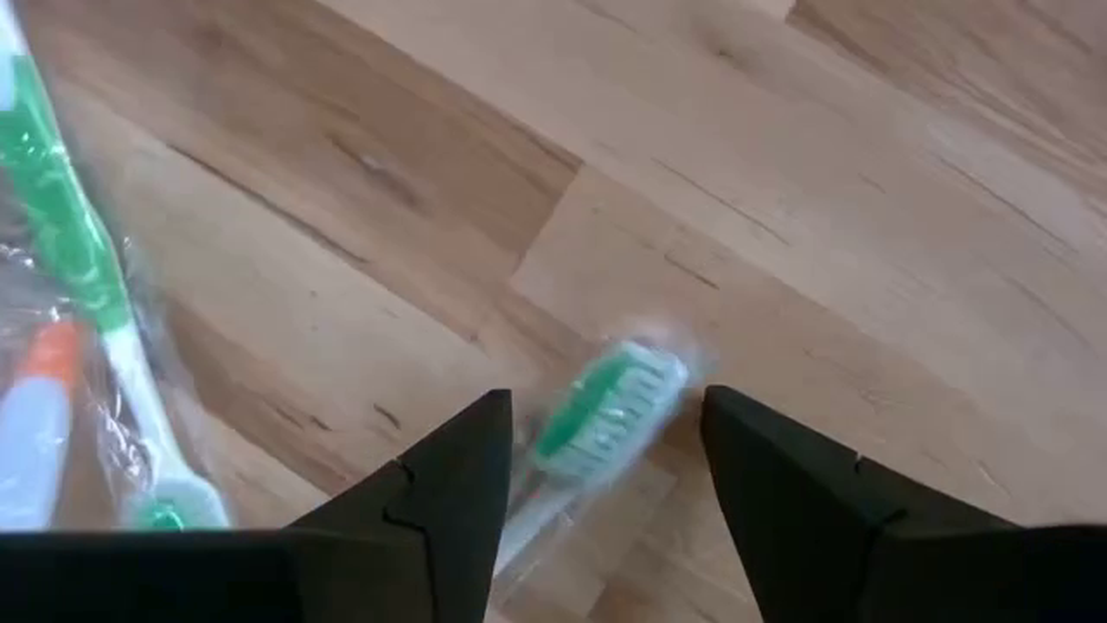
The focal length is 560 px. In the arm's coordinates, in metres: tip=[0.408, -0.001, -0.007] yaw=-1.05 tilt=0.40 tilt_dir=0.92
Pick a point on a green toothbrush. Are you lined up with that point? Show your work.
Green toothbrush: pixel (585, 421)
Going straight down, the gripper lands at: (616, 407)
Gap right in the picture ≈ -0.006 m
Gap up in the picture ≈ -0.002 m
Picture right, in the arm's axes = (cos(yaw), sin(yaw)) = (cos(-1.05), sin(-1.05)) = (0.498, -0.867)
Picture up, in the arm's axes = (-sin(yaw), cos(yaw)) = (0.867, 0.498)
Move = gap right * picture right + gap up * picture up = -0.006 * (0.498, -0.867) + (-0.002) * (0.867, 0.498) = (-0.005, 0.004) m
Target = tip + move = (0.408, -0.001) + (-0.005, 0.004) = (0.403, 0.003) m
Distance to move = sqrt((-0.005)^2 + 0.004^2) = 0.006 m
Lined up (within 0.02 m)? 0.006 < 0.02, so yes
